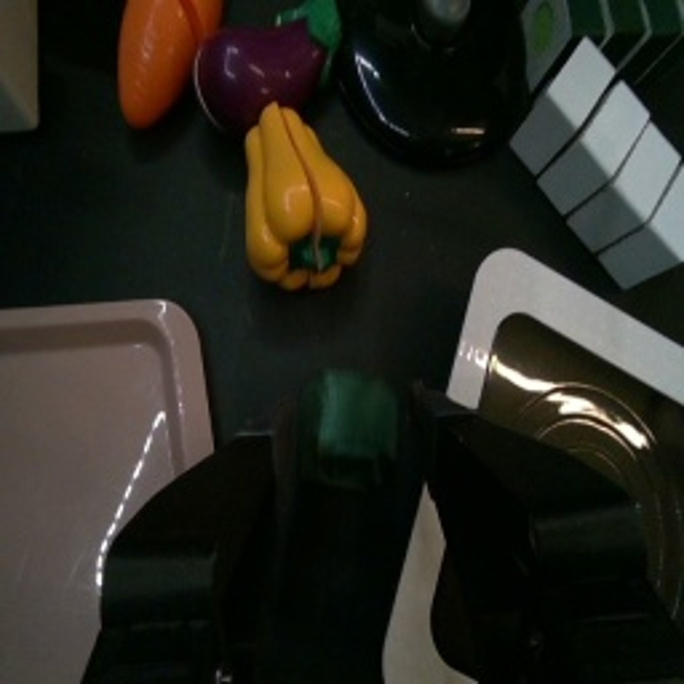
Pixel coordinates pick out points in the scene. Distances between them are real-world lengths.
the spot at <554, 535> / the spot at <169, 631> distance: 0.066 m.
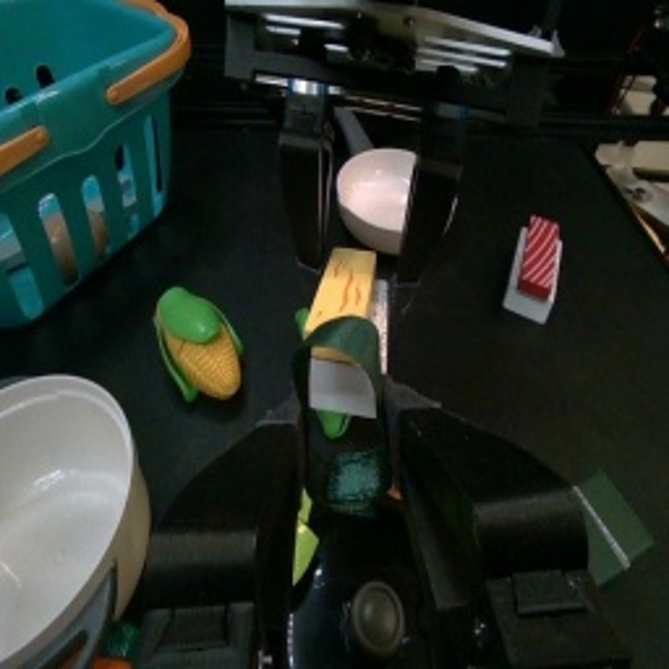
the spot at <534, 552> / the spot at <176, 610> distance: 0.062 m.
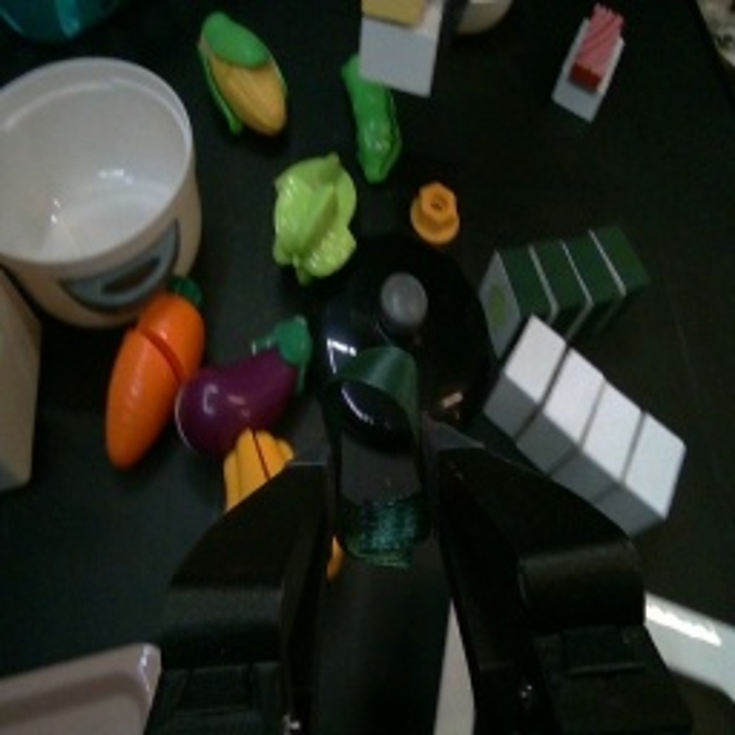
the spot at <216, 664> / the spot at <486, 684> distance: 0.061 m.
